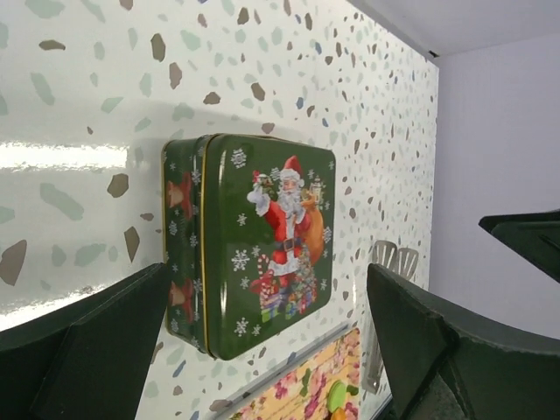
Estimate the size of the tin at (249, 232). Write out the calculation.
Real size ≈ 16.7 cm
Endpoints: (249, 136), (249, 349)
Apparent size = 349 - 136 = 213 px
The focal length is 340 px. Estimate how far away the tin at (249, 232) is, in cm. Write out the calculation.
Distance from the camera = focal length × real size / apparent size = 340 × 16.7 / 213 = 26.7 cm
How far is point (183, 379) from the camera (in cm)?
30.7
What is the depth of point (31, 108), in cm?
20.6
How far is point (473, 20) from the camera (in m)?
0.613
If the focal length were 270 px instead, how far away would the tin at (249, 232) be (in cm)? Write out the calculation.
Distance from the camera = focal length × real size / apparent size = 270 × 16.7 / 213 = 21.2 cm
